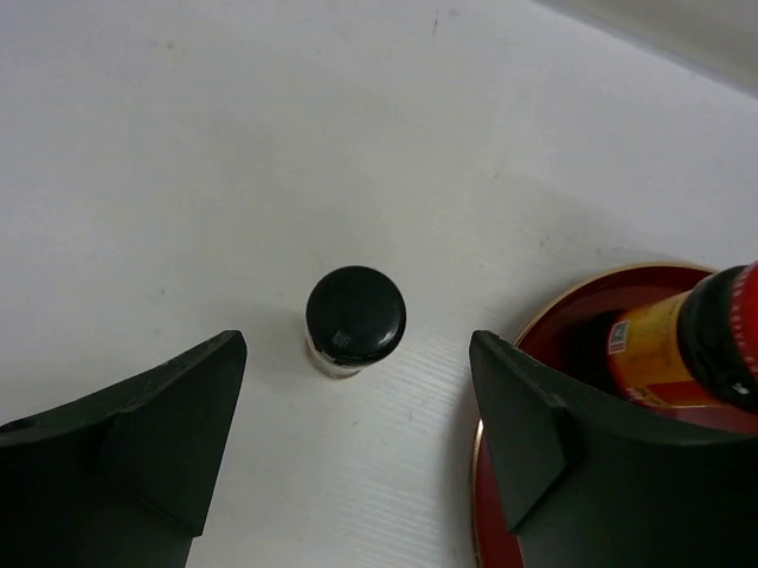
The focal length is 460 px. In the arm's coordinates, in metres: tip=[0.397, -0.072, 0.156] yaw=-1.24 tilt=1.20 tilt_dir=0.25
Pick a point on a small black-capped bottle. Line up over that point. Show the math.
Small black-capped bottle: pixel (357, 307)
Where the gripper would land: (340, 359)
Error right in the image ≈ 0.005 m
Error up in the image ≈ 0.021 m
Image right, in the arm's axes = (cos(yaw), sin(yaw)) = (cos(-1.24), sin(-1.24)) = (0.325, -0.946)
Image up, in the arm's axes = (-sin(yaw), cos(yaw)) = (0.946, 0.325)
Move = error right · image right + error up · image up = 0.005 · (0.325, -0.946) + 0.021 · (0.946, 0.325) = (0.021, 0.002) m
Goal = tip + move = (0.397, -0.072) + (0.021, 0.002) = (0.418, -0.070) m
Length of the move = √(0.021² + 0.002²) = 0.021 m
Lined up before the move (within 0.02 m)? 0.021 ≥ 0.02, so no
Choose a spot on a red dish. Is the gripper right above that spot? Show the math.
Red dish: pixel (630, 286)
Where the gripper would land: (340, 359)
Error right in the image ≈ 0.210 m
Error up in the image ≈ 0.069 m
Image right, in the arm's axes = (cos(yaw), sin(yaw)) = (cos(-1.24), sin(-1.24)) = (0.325, -0.946)
Image up, in the arm's axes = (-sin(yaw), cos(yaw)) = (0.946, 0.325)
Move = error right · image right + error up · image up = 0.210 · (0.325, -0.946) + 0.069 · (0.946, 0.325) = (0.134, -0.176) m
Goal = tip + move = (0.397, -0.072) + (0.134, -0.176) = (0.531, -0.248) m
Length of the move = √(0.134² + (-0.176)²) = 0.221 m
Lined up (within 0.02 m)? 0.221 ≥ 0.02, so no
